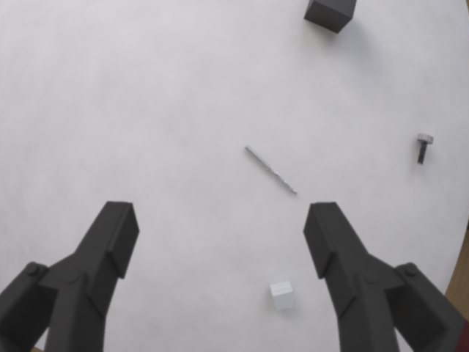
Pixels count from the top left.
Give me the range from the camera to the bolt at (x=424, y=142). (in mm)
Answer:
217 mm
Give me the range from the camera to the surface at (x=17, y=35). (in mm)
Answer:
209 mm
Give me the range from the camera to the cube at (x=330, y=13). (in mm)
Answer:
184 mm
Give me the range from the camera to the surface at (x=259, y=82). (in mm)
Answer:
222 mm
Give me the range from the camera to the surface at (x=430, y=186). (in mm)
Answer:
235 mm
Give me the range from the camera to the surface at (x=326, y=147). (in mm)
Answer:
230 mm
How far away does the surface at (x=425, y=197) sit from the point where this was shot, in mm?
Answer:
236 mm
